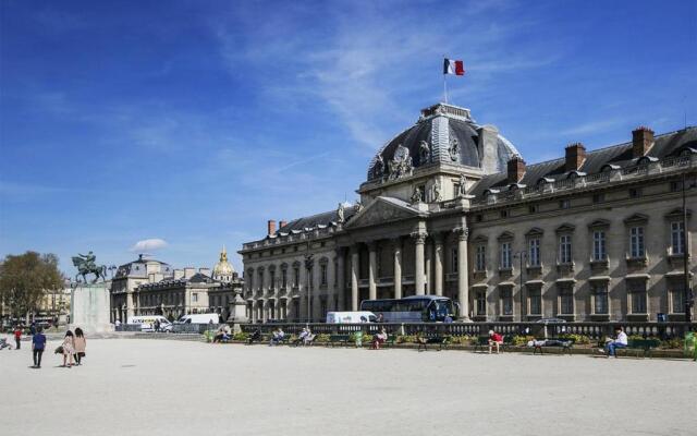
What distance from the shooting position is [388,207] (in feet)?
258

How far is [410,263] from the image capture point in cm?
7694

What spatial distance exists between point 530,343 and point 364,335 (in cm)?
1566

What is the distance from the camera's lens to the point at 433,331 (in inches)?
1890

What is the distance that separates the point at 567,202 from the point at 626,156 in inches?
212

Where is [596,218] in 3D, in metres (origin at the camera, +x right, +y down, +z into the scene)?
(18.04, 0.04, 58.88)

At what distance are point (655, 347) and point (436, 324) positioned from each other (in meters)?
16.3

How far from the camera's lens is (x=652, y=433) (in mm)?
13180

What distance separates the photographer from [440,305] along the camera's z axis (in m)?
62.0

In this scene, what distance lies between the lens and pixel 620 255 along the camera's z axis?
187 feet

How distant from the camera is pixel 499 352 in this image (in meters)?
39.6

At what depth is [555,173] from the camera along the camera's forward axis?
2554 inches

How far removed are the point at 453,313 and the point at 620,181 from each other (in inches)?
654

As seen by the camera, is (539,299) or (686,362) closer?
(686,362)

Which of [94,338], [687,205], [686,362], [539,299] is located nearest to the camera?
[686,362]

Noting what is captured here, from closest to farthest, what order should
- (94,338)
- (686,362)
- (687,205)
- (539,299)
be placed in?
1. (686,362)
2. (687,205)
3. (539,299)
4. (94,338)

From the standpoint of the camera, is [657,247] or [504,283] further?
[504,283]

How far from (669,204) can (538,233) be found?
12.0 m

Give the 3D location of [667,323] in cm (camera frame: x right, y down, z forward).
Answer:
(1373, 453, 3484)

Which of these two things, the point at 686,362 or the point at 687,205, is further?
the point at 687,205

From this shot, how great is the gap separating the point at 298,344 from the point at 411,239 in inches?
971

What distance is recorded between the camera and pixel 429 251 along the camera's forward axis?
74375 millimetres

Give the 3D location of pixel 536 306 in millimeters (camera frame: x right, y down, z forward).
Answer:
(14669, 6931, 63125)
